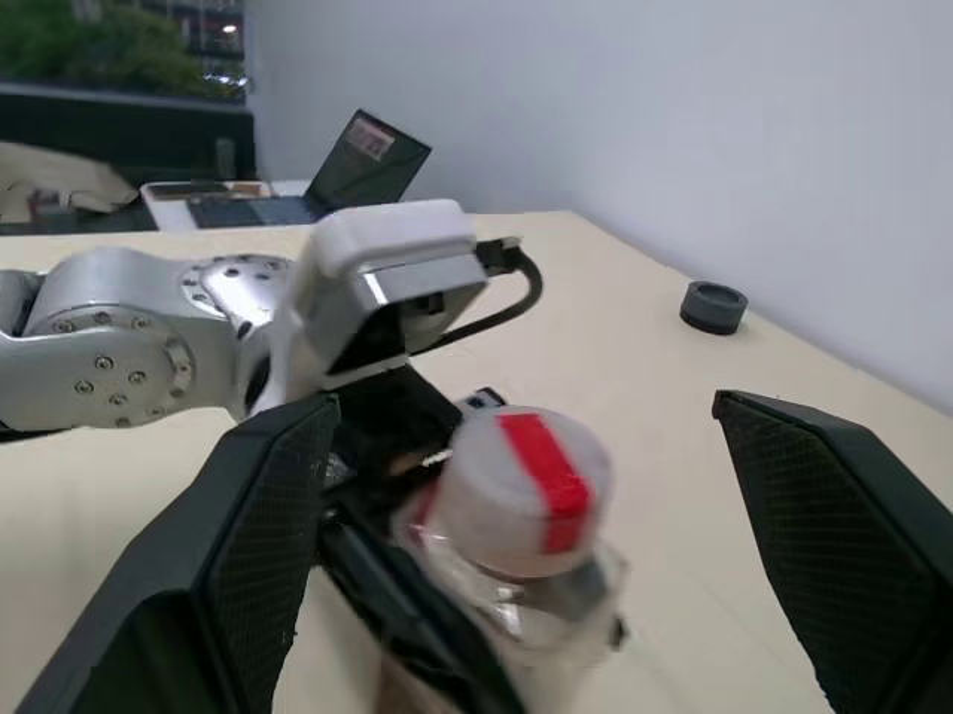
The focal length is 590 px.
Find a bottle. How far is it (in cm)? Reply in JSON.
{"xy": [504, 531], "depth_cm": 12.3}
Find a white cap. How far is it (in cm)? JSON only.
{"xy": [521, 502], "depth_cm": 12.0}
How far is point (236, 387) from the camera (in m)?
0.23
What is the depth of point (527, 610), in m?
0.13
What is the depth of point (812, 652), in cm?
7.6
